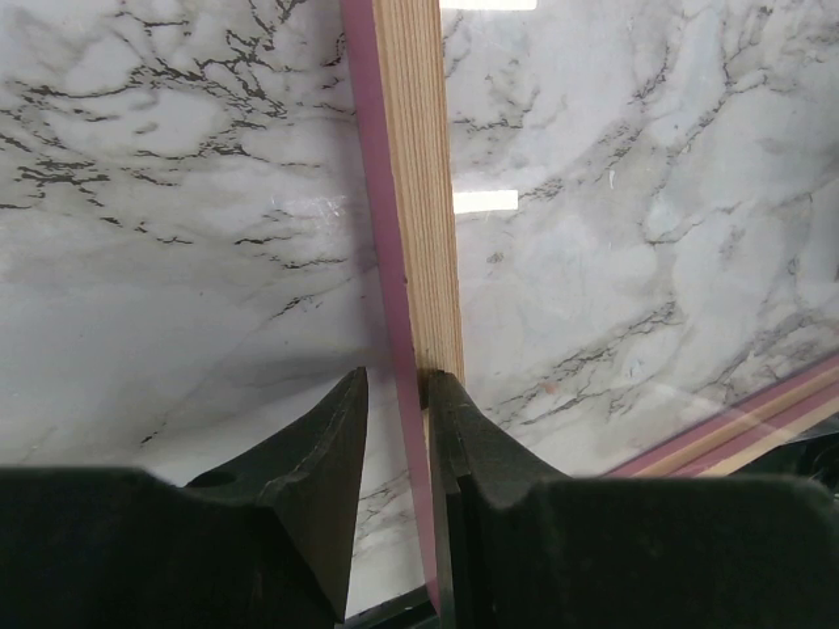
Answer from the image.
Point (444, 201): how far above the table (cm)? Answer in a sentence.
Point (444, 201) is 1.9 centimetres above the table.
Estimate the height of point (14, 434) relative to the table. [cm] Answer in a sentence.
Measured up from the table, point (14, 434) is at 0.0 centimetres.
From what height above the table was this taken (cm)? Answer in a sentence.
The camera is 13.0 centimetres above the table.
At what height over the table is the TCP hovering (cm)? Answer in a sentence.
The tool tip's height over the table is 1.7 centimetres.
